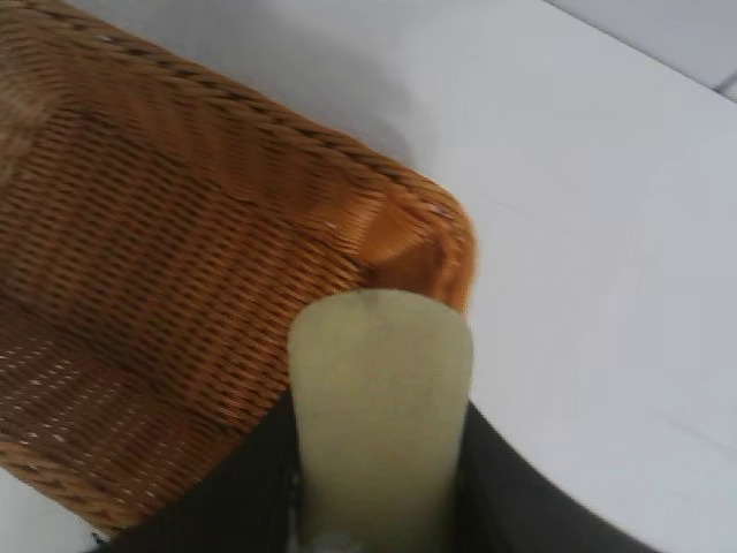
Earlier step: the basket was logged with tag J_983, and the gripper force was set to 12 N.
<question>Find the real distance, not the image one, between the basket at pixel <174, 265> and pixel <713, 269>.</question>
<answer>28.3 centimetres</answer>
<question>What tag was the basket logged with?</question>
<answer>The basket was logged with tag J_983.</answer>
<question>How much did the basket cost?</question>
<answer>Can't tell from the photo.</answer>
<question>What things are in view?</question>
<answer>A brown woven basket, a white surface, and a gripper with a pale yellowish-green tip.</answer>
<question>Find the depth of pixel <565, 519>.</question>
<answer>7.1 centimetres</answer>
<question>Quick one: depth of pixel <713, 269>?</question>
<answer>31.5 centimetres</answer>
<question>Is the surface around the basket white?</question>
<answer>Yes, it's white.</answer>
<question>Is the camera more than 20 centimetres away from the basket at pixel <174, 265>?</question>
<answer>Yes</answer>
